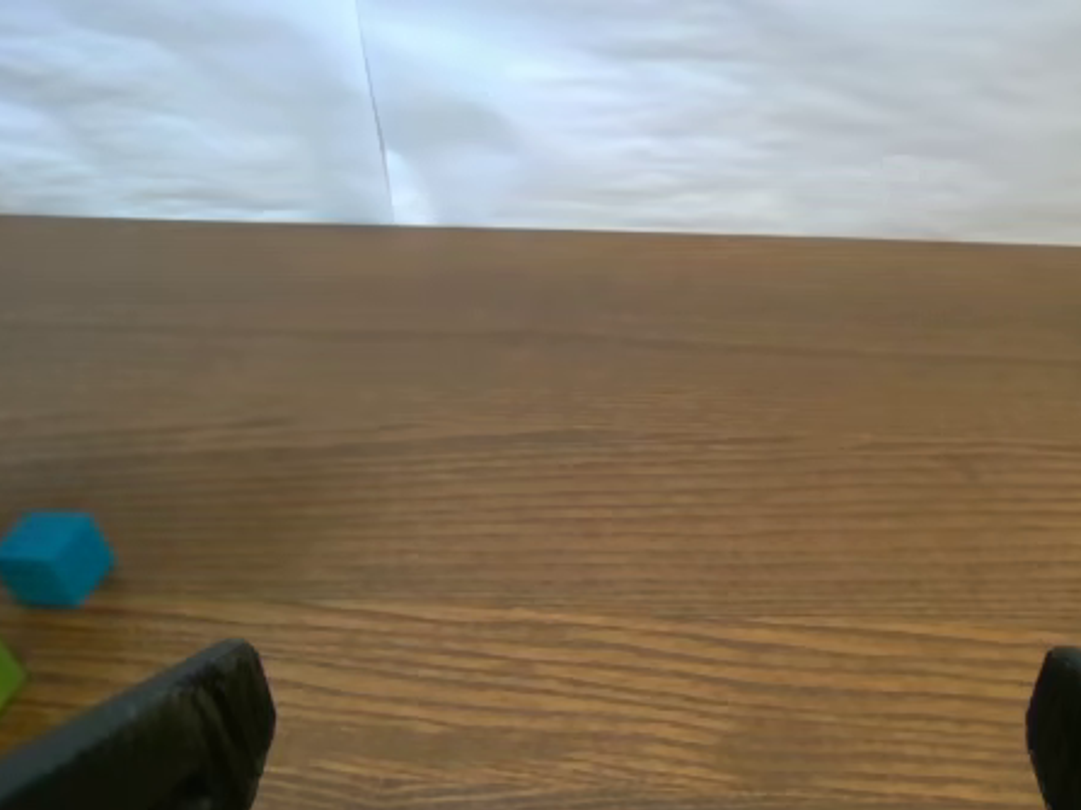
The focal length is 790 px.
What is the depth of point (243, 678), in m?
0.095
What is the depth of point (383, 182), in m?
0.608
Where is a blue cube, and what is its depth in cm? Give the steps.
Position in the image: (54, 557)
Edges: (18, 522), (89, 593)
Size in the image = sqrt((89 - 18)^2 + (593 - 522)^2) = 100 px
Actual size: about 3.9 cm
Depth = focal length * actual size / size in the image = 790 * 3.9 / 100 = 30.8 cm
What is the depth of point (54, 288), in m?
0.530
